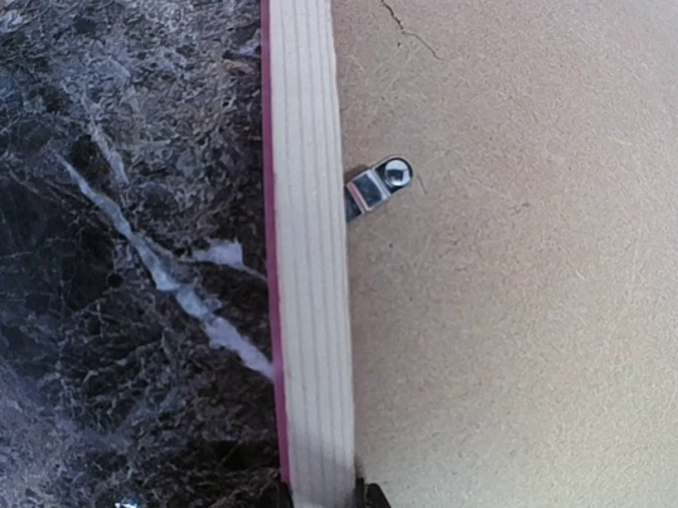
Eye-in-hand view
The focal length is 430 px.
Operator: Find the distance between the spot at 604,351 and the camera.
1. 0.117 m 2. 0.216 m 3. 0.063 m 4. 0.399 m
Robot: 1.
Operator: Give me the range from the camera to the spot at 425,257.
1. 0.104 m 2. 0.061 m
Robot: 1.
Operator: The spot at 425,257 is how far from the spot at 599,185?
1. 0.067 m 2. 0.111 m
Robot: 1.
